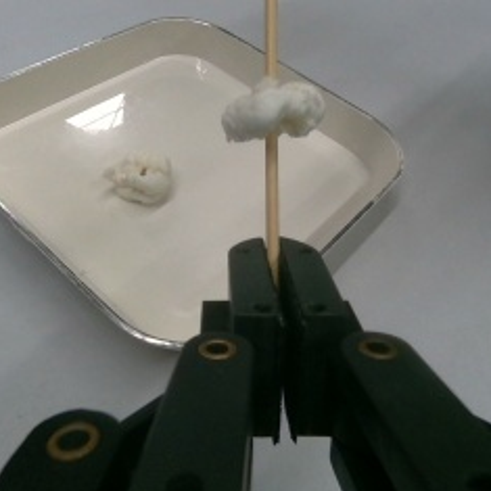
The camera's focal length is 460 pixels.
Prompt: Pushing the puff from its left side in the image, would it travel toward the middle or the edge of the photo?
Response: the middle

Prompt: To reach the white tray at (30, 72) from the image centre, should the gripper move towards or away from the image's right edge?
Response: away from

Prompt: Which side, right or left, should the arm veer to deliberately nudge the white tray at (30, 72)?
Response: left

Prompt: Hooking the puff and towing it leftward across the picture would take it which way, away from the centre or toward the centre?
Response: away from the centre

